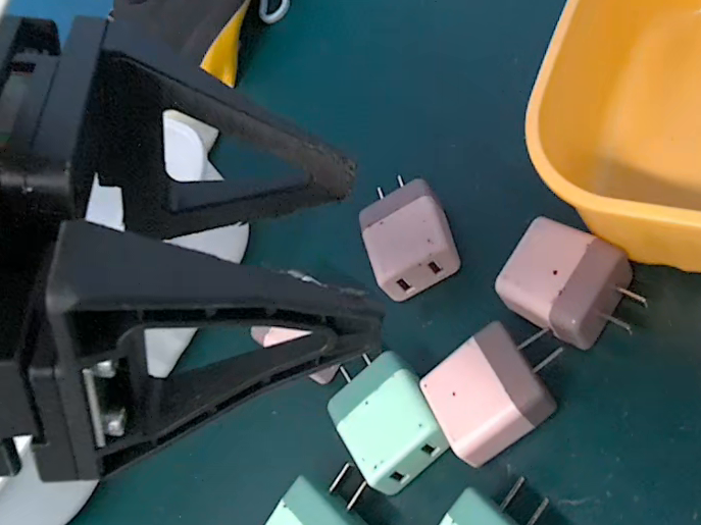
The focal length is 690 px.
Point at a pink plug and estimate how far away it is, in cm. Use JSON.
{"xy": [487, 398], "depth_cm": 28.9}
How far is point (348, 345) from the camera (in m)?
0.188
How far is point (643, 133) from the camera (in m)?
0.342
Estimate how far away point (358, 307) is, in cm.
18.0
